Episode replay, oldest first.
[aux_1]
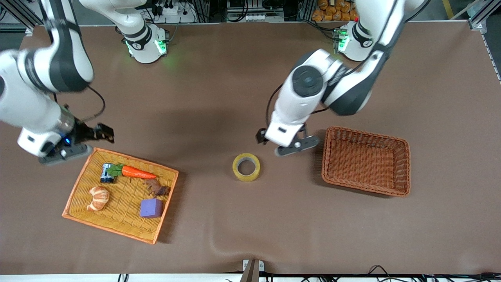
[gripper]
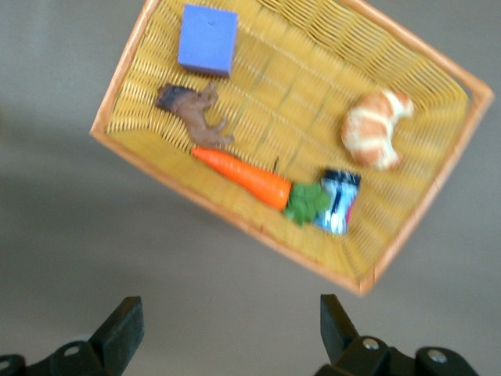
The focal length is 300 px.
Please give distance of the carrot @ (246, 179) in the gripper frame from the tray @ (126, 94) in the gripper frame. The distance is about 17.4 cm.
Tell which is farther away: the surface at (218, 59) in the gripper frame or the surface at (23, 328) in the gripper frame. The surface at (23, 328) in the gripper frame is further away.
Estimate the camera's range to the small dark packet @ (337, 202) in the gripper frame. It's roughly 37.5 cm from the lens.
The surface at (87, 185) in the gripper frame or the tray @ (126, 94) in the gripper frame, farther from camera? The farther one is the surface at (87, 185) in the gripper frame.
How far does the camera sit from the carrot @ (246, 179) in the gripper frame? Close to 39.1 cm.
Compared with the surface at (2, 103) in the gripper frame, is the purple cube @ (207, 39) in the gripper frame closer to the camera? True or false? true
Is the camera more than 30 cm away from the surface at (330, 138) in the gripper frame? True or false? true
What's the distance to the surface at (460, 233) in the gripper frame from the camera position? Roughly 42.1 cm.
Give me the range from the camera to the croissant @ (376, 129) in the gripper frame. It's roughly 36.0 cm from the lens.
